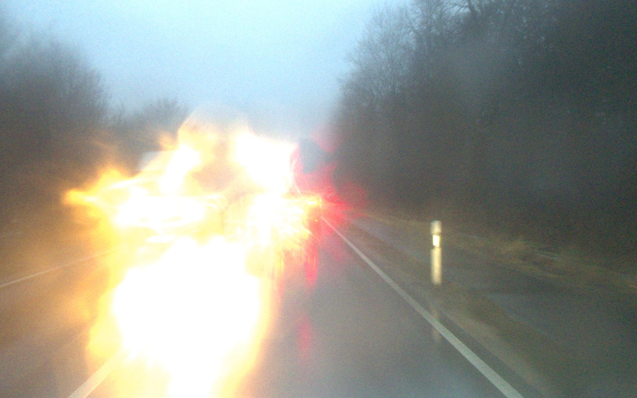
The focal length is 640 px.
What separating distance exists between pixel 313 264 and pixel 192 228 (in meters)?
5.50

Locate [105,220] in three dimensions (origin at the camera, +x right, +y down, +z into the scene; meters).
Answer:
(-10.64, 1.04, 32.09)

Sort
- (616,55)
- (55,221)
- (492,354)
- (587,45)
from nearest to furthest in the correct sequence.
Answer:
(492,354)
(587,45)
(616,55)
(55,221)

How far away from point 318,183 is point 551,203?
11.9 m

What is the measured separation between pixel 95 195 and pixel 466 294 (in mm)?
25518

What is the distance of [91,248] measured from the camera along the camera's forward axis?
1841 centimetres

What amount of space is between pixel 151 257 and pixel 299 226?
19.5ft

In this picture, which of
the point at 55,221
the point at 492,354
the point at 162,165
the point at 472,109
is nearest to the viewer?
the point at 492,354

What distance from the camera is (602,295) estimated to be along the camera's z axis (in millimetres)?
11049

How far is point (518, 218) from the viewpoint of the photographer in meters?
29.3

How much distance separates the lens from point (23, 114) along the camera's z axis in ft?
82.6

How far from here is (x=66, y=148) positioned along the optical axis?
24.9 metres

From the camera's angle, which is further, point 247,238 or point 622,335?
point 247,238

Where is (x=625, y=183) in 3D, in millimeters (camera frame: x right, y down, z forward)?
(11263, -562, 23783)

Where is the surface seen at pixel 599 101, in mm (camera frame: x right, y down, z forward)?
(10402, -3429, 23905)

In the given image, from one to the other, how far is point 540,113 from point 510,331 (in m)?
19.8

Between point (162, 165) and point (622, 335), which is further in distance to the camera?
point (162, 165)

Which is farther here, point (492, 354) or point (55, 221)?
point (55, 221)

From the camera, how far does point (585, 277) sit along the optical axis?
46.7 feet

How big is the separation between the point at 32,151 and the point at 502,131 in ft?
89.3

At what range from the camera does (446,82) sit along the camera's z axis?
39.8 metres

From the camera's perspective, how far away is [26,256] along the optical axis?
611 inches

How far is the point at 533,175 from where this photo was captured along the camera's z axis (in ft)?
94.1
